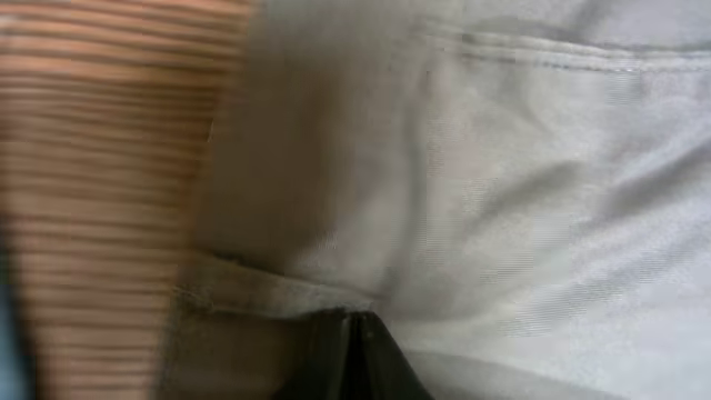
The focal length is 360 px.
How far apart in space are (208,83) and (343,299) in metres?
0.067

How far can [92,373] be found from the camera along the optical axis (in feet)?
0.315

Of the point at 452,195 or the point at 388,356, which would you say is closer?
the point at 388,356

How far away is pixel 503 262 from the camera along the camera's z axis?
103mm

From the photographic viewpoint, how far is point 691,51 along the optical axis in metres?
0.104

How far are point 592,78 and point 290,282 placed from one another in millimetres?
102

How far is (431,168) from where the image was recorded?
0.098 m

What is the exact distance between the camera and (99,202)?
93 mm

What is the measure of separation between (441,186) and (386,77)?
3.3cm

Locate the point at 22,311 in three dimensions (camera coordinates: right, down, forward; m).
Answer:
(-0.087, 0.029, 0.093)

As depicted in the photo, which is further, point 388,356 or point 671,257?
point 671,257

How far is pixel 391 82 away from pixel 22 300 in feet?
0.366

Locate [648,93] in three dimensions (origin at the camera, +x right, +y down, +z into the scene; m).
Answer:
(0.084, -0.031, 0.103)

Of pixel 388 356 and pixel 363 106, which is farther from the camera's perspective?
pixel 363 106

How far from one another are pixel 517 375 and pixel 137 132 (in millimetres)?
126

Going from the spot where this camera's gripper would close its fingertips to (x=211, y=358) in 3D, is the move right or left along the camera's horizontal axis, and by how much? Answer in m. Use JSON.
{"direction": "left", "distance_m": 0.038}

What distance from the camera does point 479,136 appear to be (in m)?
0.099

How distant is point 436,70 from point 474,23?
0.055ft

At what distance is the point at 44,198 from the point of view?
0.301 ft

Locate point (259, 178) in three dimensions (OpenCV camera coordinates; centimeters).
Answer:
(-2.5, -0.6, 9.4)

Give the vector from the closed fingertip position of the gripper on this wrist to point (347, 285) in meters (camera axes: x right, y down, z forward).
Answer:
(-0.002, -0.011, 0.003)

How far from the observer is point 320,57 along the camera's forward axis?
3.64 inches

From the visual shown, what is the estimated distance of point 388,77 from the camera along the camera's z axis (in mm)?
95

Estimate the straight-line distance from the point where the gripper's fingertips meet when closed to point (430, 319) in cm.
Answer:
2.2
